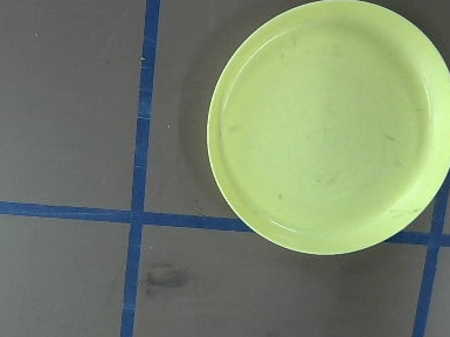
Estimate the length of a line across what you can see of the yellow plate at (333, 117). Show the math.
Real span ≈ 18.6 cm
Edge pixels: (332, 0), (332, 253)
Span in the image = 253 - 0 = 253 px
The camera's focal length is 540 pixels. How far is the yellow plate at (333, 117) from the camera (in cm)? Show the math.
Depth = focal length * real span / span in the image = 540 * 18.6 / 253 = 39.7 cm
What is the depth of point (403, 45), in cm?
39.2
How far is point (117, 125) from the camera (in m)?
0.41
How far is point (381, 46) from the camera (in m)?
0.40
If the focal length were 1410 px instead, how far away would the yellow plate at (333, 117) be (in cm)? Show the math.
Depth = focal length * real span / span in the image = 1410 * 18.6 / 253 = 103.7 cm
